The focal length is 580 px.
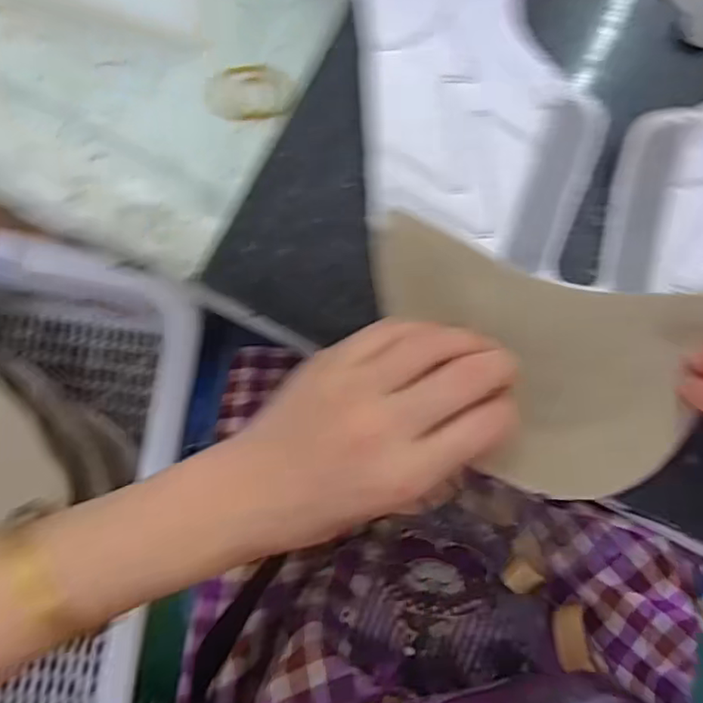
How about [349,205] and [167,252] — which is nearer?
[349,205]

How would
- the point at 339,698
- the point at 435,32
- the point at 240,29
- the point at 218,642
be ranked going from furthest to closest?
1. the point at 218,642
2. the point at 339,698
3. the point at 240,29
4. the point at 435,32

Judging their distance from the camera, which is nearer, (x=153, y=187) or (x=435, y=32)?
(x=435, y=32)

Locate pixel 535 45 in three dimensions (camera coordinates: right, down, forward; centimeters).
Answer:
(8.4, -14.0, 24.8)

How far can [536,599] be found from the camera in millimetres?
402

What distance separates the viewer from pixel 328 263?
26.5 centimetres

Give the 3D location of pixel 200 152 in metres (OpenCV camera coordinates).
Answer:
(-0.070, -0.096, 0.281)

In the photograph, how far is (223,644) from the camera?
0.417 m

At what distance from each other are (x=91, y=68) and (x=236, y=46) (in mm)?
67

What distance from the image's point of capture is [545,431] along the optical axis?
0.253 metres

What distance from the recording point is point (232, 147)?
11.05 inches

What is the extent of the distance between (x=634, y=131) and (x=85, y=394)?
19.57 inches

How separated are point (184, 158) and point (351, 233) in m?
0.090

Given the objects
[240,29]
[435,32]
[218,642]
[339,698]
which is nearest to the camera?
[435,32]

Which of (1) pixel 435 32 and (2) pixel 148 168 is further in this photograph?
(2) pixel 148 168

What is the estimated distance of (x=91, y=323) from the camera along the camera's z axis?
1.829ft

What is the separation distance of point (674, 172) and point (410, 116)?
0.124 m

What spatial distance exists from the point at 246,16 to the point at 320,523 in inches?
9.27

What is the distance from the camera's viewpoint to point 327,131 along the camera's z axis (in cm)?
25.8

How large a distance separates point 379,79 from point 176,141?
10.1 cm

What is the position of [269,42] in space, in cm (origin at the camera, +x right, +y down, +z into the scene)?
(-3.9, -15.2, 28.1)

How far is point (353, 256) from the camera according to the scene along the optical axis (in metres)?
0.263

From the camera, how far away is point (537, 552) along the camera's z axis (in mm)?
405
